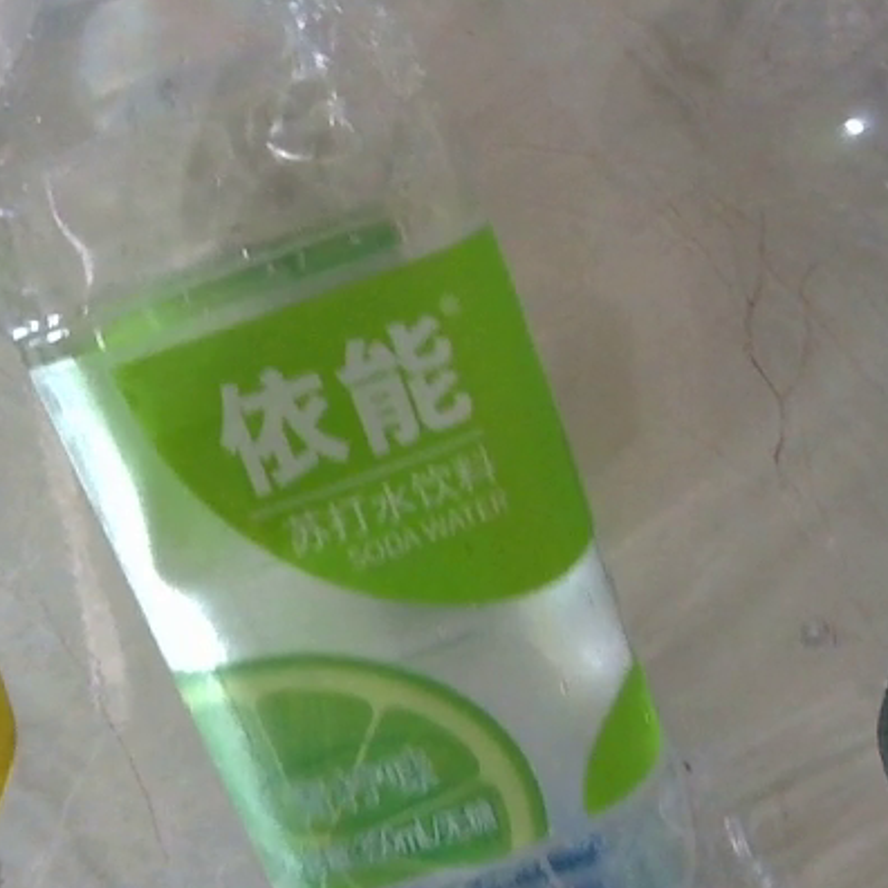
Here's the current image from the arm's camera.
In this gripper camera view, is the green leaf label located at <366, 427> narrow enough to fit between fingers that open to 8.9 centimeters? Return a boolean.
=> True
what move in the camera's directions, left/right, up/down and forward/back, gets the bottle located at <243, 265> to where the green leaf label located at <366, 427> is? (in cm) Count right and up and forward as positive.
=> 1.2, -1.7, 0.3
